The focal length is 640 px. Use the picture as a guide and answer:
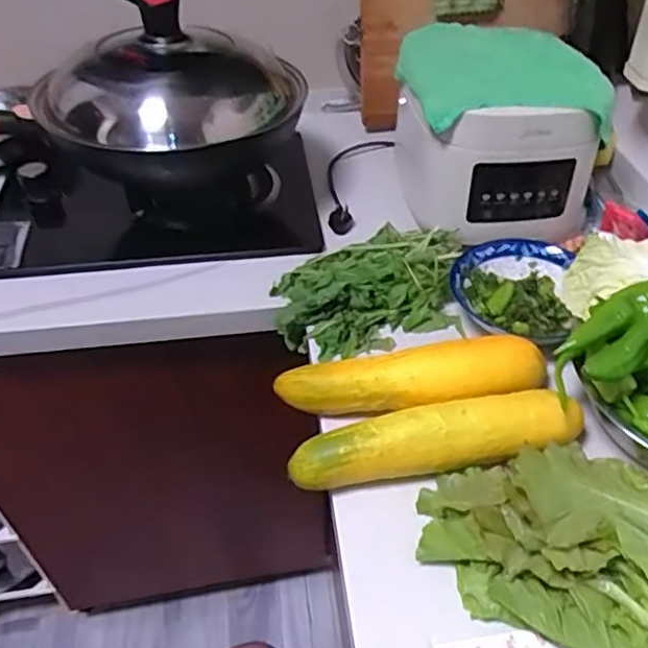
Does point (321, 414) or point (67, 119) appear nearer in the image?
point (321, 414)

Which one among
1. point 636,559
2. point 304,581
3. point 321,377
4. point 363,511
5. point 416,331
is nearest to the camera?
point 636,559

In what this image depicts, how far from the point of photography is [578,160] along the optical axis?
0.742m

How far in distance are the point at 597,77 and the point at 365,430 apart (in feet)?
1.659

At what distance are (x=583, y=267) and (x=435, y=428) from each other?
25.0cm

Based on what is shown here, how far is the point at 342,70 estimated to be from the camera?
1077 millimetres

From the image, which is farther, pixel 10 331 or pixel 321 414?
pixel 10 331

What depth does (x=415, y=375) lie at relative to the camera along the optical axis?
592 mm

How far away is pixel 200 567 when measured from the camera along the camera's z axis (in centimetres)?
115.8

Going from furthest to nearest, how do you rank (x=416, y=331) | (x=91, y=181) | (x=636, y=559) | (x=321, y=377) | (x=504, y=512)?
(x=91, y=181) > (x=416, y=331) > (x=321, y=377) > (x=504, y=512) > (x=636, y=559)

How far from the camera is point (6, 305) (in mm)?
765

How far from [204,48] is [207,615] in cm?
100.7

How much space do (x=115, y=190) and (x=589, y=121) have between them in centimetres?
60.1

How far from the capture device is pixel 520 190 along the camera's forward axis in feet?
2.464

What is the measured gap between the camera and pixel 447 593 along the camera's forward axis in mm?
498

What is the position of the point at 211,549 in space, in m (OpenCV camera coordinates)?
(-0.192, 0.392, 1.112)

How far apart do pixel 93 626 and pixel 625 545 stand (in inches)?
43.36

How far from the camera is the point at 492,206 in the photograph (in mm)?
765

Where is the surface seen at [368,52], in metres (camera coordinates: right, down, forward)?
(0.071, -0.410, 0.988)

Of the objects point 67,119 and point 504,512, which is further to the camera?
point 67,119

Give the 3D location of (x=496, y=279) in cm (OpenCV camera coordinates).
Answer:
(20.9, -5.4, 75.7)

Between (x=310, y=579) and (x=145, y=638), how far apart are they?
12.89 inches

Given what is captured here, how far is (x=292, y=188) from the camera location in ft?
3.420
